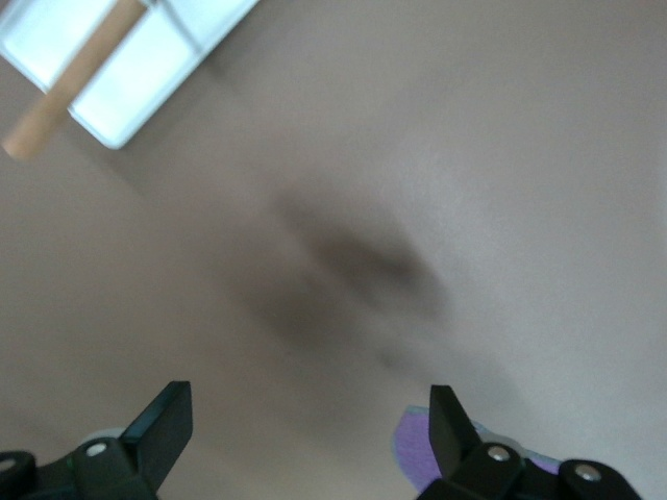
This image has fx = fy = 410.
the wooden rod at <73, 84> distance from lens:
21.8 cm.
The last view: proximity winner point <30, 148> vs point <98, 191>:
Point <30, 148>.
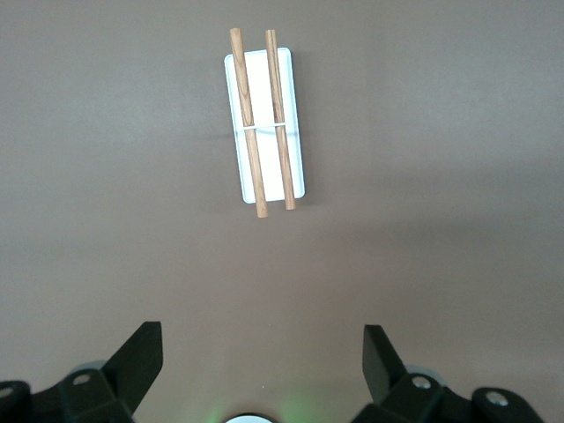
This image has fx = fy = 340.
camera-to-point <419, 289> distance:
62.9 cm.
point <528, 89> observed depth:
55.1 cm.
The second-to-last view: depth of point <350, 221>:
37.7 cm.
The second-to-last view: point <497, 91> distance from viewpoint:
33.4 cm.
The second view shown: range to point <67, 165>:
58.3 cm.
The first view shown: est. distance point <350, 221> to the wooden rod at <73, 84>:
23.1 cm.
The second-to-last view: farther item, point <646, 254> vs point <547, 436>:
Point <547, 436>.
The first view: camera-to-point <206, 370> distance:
44.3 cm.
